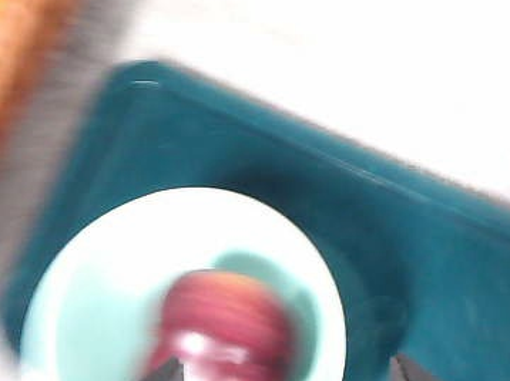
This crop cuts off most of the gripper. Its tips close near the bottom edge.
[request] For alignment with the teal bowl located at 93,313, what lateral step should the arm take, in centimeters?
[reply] Left by 8.1 cm
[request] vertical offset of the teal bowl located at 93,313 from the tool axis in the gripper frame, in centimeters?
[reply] Down by 6.1 cm
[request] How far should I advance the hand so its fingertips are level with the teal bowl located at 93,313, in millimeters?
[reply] 135 mm
